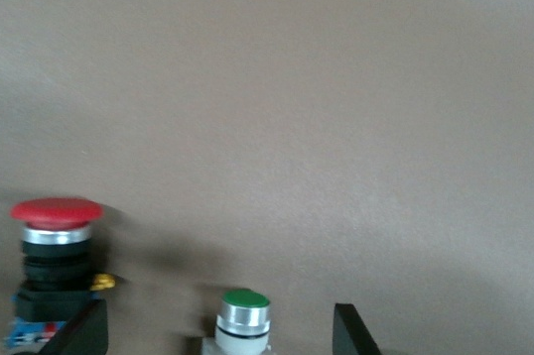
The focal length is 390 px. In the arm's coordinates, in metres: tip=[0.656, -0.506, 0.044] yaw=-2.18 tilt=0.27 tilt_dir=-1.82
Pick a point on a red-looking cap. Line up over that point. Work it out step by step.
Red-looking cap: at (45, 213)
Going straight down, the gripper lands at: (205, 295)
Offset right in the image ≈ -0.072 m
Offset up in the image ≈ 0.050 m
Image right, in the arm's axes = (cos(yaw), sin(yaw)) = (cos(-2.18), sin(-2.18)) = (-0.572, -0.820)
Image up, in the arm's axes = (-sin(yaw), cos(yaw)) = (0.820, -0.572)
Move = offset right * image right + offset up * image up = -0.072 * (-0.572, -0.820) + 0.050 * (0.820, -0.572) = (0.082, 0.030) m
New position = tip + move = (0.656, -0.506) + (0.082, 0.030) = (0.738, -0.476) m
Distance to move = sqrt(0.082^2 + 0.030^2) = 0.087 m
Lined up before moving (within 0.02 m)? 0.087 >= 0.02, so no
